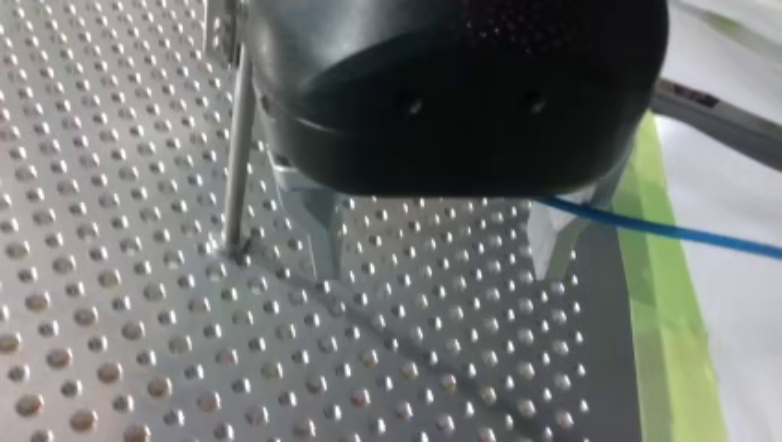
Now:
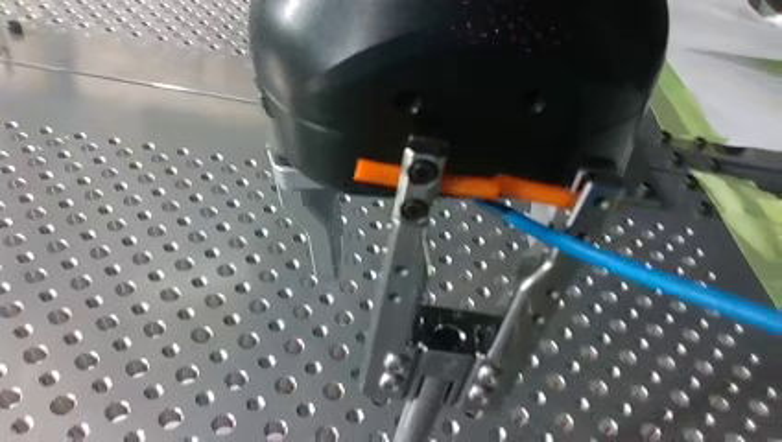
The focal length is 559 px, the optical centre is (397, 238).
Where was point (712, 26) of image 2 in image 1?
out of view
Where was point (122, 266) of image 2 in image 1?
[93, 39]
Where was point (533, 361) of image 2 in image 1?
hidden
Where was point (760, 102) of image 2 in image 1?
[686, 48]
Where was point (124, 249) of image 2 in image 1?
[96, 28]
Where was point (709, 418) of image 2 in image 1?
[513, 233]
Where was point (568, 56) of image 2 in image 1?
on the gripper
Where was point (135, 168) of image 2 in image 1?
out of view
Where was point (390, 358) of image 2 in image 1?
[218, 23]
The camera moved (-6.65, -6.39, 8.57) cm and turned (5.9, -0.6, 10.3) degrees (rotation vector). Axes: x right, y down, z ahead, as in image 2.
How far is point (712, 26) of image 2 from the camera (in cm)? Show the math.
In image 1: out of view, so can't triangulate
Depth ≈ 72.0 cm
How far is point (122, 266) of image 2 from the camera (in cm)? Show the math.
In image 1: (93, 39)
Lens distortion: small
Corrected for the turn = (93, 39) rotated by (-5.9, 0.6, -10.3) degrees = (84, 157)
Parallax in y = 157 − 266 = -109 px
Pixels from centre = 157 − 238 = -81 px
Depth = (focal length × move down − pixels from centre × move ahead) ÷ parallax = (559 × (-6.39) − (-81) × 8.57) ÷ (-109) = (-3572.01 − (-694.17)) ÷ (-109) = -2877.84 ÷ (-109) = 26.4 cm
